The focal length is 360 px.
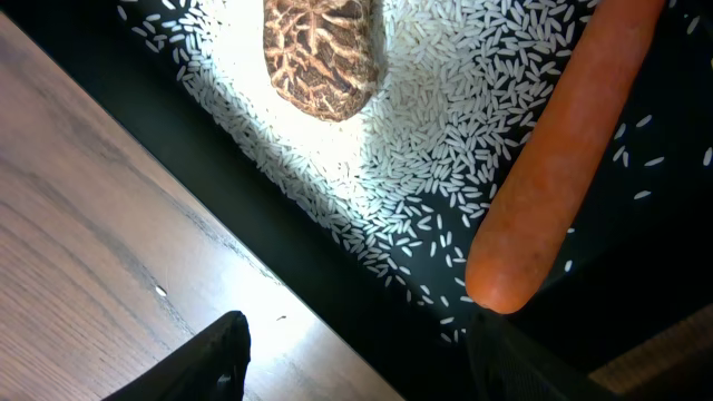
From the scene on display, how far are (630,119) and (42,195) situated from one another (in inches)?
10.80

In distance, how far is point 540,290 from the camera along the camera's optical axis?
0.168 metres

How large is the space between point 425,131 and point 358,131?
2.8 centimetres

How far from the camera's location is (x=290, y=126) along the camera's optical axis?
0.513ft

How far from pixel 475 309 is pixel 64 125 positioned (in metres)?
0.215

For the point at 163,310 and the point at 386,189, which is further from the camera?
the point at 163,310

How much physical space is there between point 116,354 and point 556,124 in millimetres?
253

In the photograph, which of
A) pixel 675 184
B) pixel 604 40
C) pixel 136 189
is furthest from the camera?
pixel 136 189

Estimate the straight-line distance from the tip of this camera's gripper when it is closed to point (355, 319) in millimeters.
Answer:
57

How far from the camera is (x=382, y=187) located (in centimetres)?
16.1

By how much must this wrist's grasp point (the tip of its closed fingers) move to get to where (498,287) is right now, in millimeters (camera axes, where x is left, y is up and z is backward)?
(-55, 0, -44)

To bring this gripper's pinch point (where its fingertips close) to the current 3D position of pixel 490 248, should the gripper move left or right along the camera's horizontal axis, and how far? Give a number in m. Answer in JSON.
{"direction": "right", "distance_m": 0.052}

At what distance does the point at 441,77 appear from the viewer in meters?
0.145

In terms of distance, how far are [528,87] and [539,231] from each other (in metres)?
0.058

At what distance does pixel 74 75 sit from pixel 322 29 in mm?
85

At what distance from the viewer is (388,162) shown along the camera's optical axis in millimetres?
157

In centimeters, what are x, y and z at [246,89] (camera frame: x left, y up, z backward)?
(4.8, 4.8, -15.4)

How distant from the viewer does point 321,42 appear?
4.88 inches

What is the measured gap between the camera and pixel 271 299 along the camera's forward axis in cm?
18.7

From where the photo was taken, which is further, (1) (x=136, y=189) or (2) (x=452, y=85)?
(1) (x=136, y=189)

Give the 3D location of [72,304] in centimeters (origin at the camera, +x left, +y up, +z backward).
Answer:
(15.9, -5.7, -19.9)

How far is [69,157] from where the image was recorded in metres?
0.174

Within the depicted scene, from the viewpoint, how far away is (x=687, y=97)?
0.141m

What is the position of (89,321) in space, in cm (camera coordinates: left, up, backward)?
(15.2, -6.8, -20.1)

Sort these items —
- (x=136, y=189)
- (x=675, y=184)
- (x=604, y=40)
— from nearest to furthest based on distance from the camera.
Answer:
(x=604, y=40)
(x=675, y=184)
(x=136, y=189)

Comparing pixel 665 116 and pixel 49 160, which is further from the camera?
pixel 49 160

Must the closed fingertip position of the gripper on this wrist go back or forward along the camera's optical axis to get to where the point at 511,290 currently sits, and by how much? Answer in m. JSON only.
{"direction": "forward", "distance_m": 0.043}
